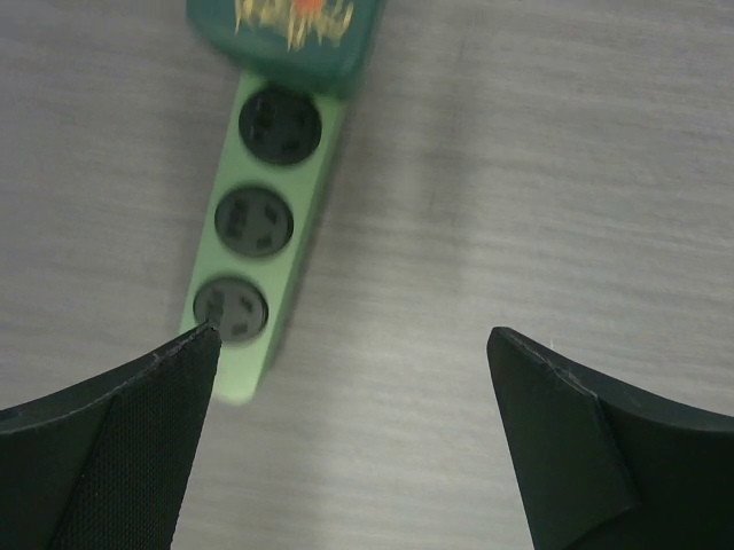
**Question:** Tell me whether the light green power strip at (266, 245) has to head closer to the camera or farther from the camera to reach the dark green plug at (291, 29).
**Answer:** Closer.

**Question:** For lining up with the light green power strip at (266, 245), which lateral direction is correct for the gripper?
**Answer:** Left.

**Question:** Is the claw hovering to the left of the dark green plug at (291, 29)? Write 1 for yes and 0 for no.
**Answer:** 0

